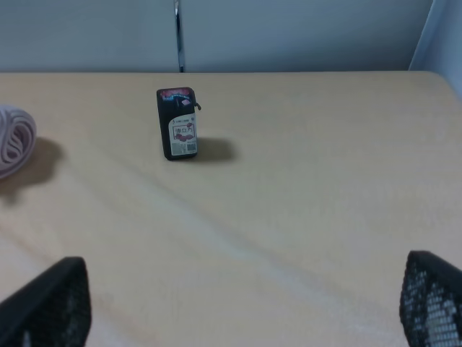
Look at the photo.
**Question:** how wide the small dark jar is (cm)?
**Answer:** 4.0 cm

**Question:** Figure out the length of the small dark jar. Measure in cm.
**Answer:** 8.5 cm

